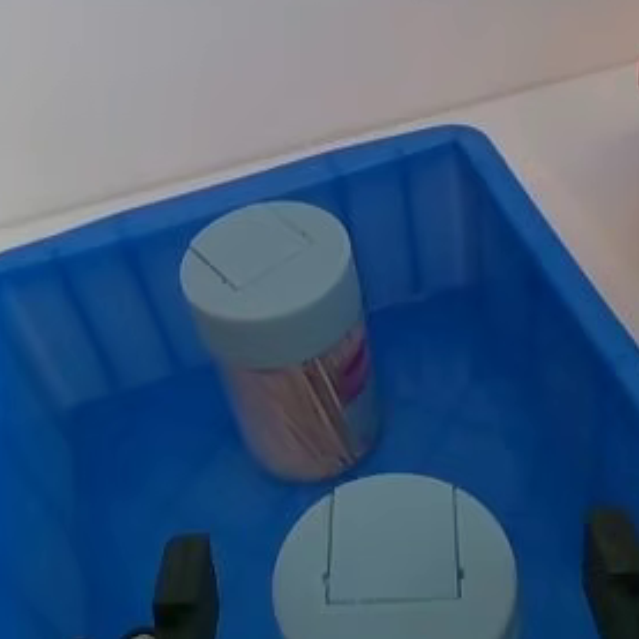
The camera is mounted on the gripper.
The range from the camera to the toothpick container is 24 cm.
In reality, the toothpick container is 4 cm wide.
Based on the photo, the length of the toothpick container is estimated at 8 cm.
